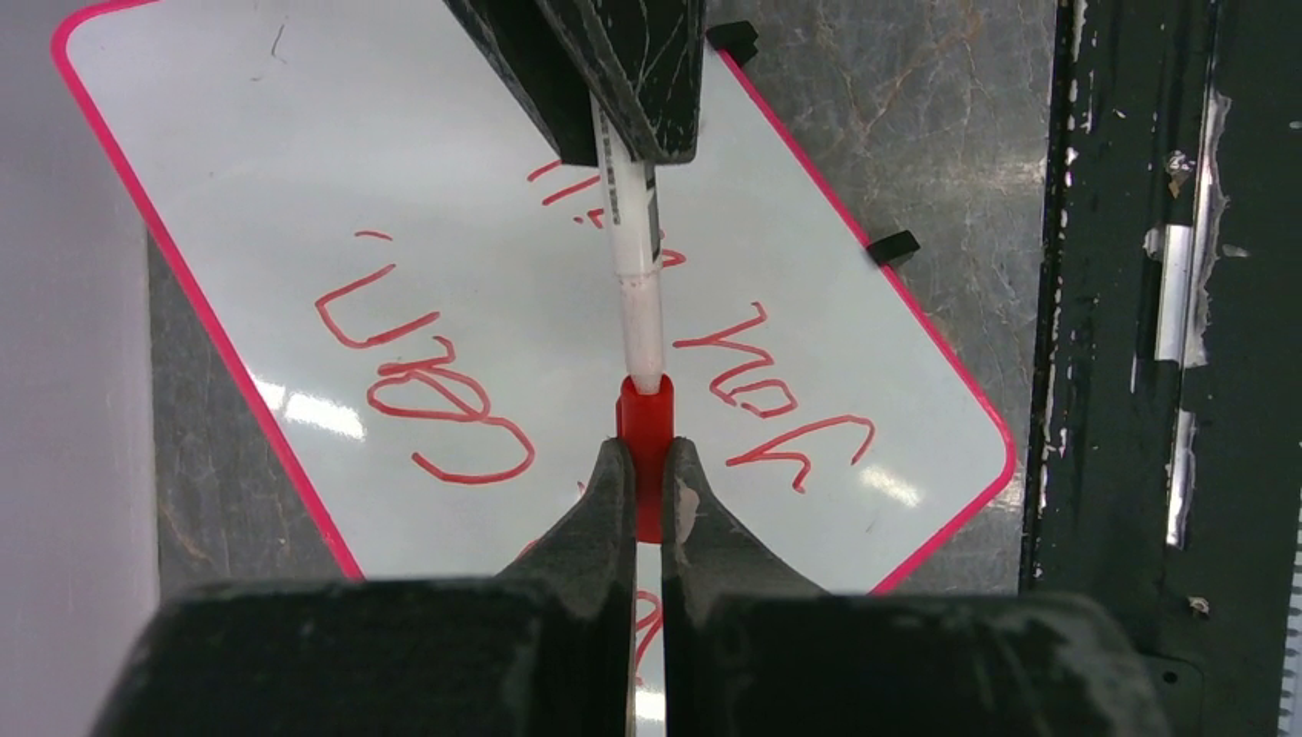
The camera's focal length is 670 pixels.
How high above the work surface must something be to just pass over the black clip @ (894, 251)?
It reaches 1.1 in.
